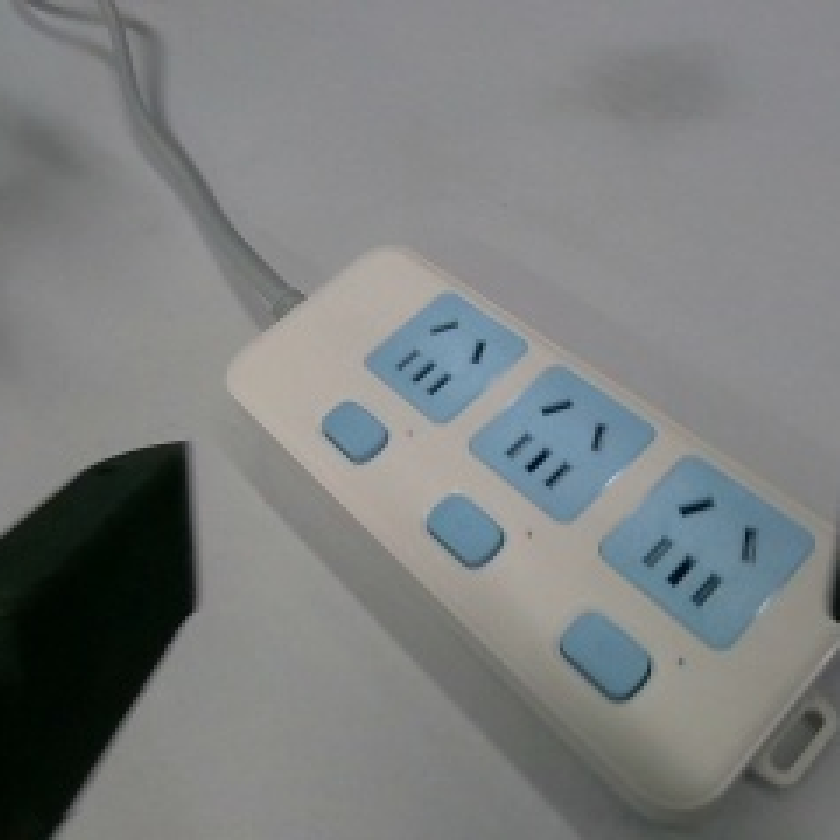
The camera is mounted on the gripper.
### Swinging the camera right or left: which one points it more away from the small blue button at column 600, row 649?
Left.

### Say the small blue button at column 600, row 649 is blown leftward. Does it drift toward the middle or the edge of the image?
The middle.

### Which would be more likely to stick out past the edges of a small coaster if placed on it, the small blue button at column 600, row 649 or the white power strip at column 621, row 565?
The white power strip.

